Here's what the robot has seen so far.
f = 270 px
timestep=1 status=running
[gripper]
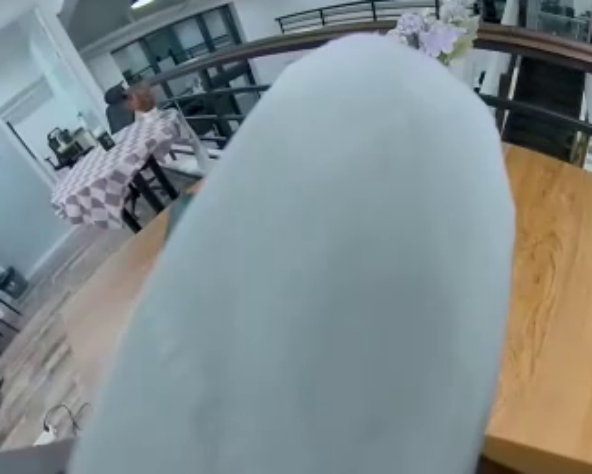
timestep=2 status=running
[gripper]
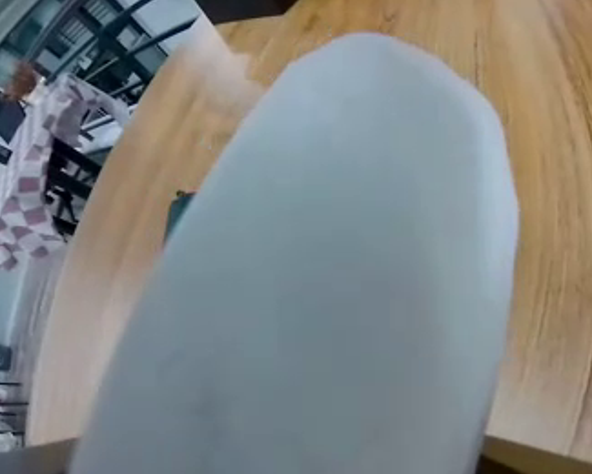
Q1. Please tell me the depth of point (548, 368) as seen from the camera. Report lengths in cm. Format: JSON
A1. {"result_cm": 10.6}

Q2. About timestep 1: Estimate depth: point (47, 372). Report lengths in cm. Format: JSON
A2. {"result_cm": 143.8}

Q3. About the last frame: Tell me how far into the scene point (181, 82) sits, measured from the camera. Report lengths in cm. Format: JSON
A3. {"result_cm": 36.0}

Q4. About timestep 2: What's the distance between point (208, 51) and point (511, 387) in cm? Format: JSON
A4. {"result_cm": 49.5}

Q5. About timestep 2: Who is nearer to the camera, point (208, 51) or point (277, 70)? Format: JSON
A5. {"result": "point (277, 70)"}

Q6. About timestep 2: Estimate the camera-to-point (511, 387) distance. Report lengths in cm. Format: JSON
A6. {"result_cm": 11.0}

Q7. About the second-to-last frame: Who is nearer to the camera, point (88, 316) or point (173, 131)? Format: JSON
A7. {"result": "point (88, 316)"}

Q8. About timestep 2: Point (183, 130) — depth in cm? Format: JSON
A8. {"result_cm": 30.5}

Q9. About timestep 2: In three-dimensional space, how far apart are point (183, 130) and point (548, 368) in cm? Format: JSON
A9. {"result_cm": 38.4}

